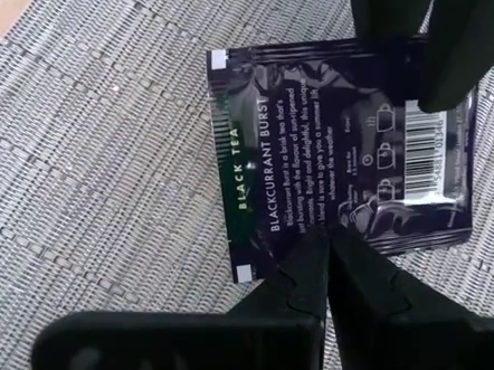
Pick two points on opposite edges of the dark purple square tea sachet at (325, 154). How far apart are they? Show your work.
Real size ~ 7.1 cm
Edge pixels: (219, 167), (473, 137)
Size in the image = sqrt((473 - 219)**2 + (167 - 137)**2) = 256 px
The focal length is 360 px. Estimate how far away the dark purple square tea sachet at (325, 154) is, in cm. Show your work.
Depth = focal length * real size / size in the image = 360 * 7.1 / 256 = 10.0 cm
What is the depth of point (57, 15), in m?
0.100
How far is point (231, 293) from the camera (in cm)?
9.8
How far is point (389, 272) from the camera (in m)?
0.073
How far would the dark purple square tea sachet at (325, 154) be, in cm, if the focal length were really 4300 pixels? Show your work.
Depth = focal length * real size / size in the image = 4300 * 7.1 / 256 = 119.3 cm
